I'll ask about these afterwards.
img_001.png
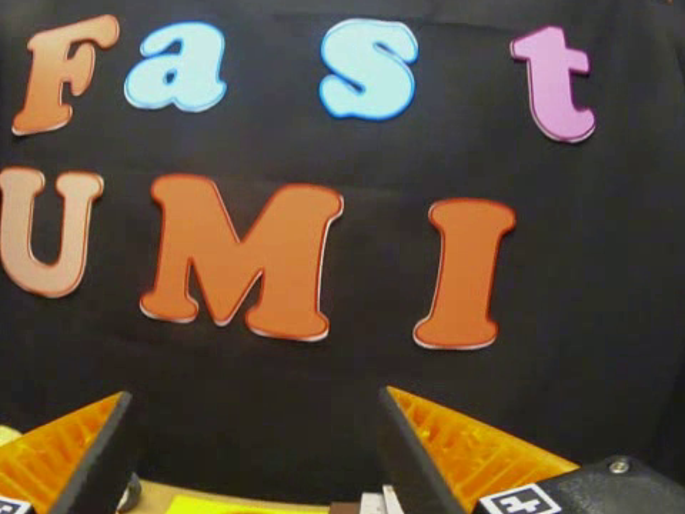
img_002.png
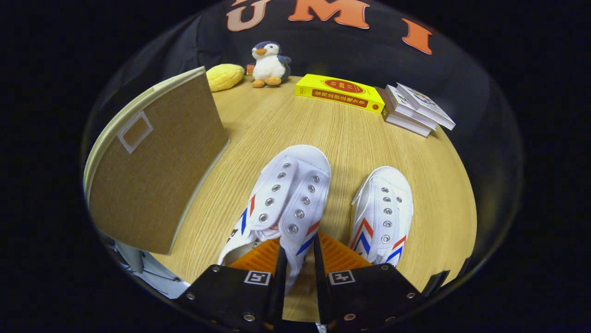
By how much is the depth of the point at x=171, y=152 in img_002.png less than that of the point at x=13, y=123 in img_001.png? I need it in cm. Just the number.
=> 76.0
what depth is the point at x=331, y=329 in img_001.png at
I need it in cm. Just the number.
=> 83.4
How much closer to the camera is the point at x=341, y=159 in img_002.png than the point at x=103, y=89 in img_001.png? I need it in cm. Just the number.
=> 63.6
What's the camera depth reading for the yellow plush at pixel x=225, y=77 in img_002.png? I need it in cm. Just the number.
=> 38.6
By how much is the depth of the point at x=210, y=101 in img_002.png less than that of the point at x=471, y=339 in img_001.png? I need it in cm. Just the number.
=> 65.5
